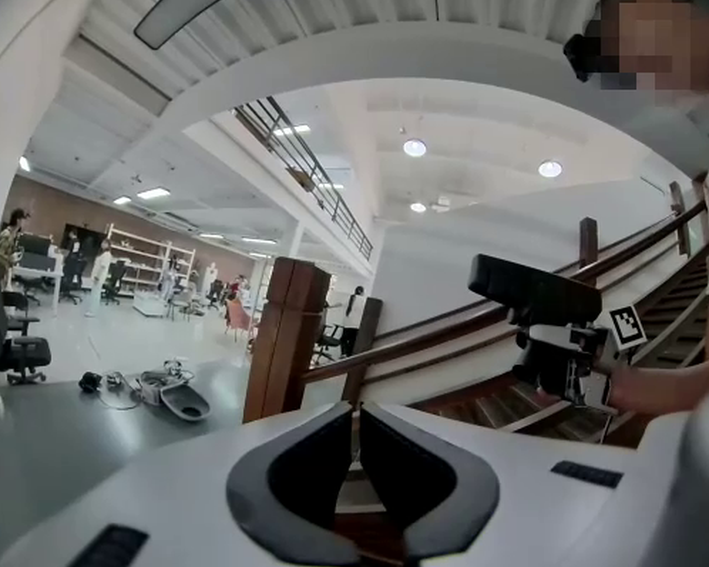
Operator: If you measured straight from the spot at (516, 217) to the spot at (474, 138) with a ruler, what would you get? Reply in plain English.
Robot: The direct distance between the spot at (516, 217) and the spot at (474, 138) works out to 4.05 meters.
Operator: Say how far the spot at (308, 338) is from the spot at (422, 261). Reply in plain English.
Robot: The spot at (422, 261) lies at a distance from the spot at (308, 338) of about 1.63 meters.
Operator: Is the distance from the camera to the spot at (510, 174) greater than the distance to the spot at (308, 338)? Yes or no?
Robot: yes
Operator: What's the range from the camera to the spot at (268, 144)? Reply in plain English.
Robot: By my estimate, the spot at (268, 144) is 2.77 meters from the camera.
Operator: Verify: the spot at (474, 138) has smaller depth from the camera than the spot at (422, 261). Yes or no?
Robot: no
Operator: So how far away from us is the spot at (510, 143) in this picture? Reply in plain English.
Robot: The spot at (510, 143) lies at roughly 4.01 meters from the camera.
